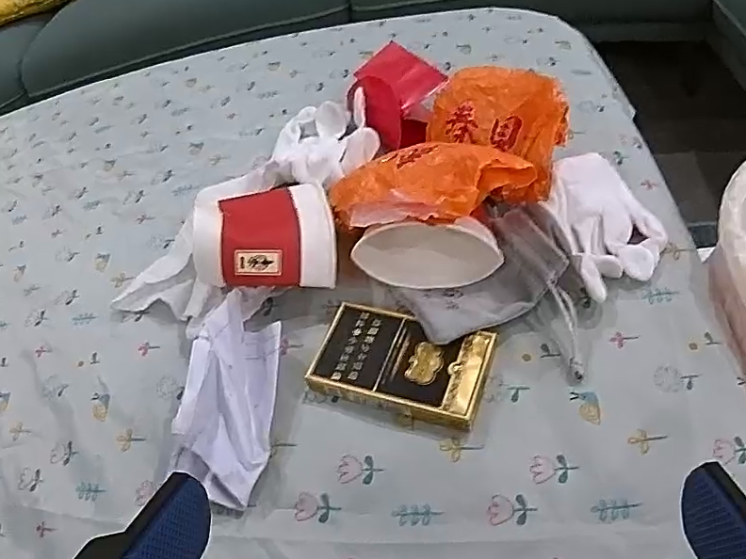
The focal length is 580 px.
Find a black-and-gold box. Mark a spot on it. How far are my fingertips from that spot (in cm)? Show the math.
Where the fingertips would meet: pixel (440, 453), depth ≈ 13.1 cm
Black-and-gold box: pixel (400, 364), depth ≈ 30.7 cm
Ahead = object depth - fingertip depth = 30.7 - 13.1 = 17.6 cm
Right of the fingertips ≈ -2.1 cm
Down from the fingertips ≈ -0.2 cm
Total distance = √(ahead² + right² + down²) = √(17.6² + (-2.1)² + (-0.2)²) = 17.7 cm
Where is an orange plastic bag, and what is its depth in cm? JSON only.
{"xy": [439, 181], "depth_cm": 30.4}
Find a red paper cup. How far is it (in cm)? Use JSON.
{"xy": [267, 247], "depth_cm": 32.7}
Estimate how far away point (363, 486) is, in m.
0.279
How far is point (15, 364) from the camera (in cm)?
33.9
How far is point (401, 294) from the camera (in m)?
0.341
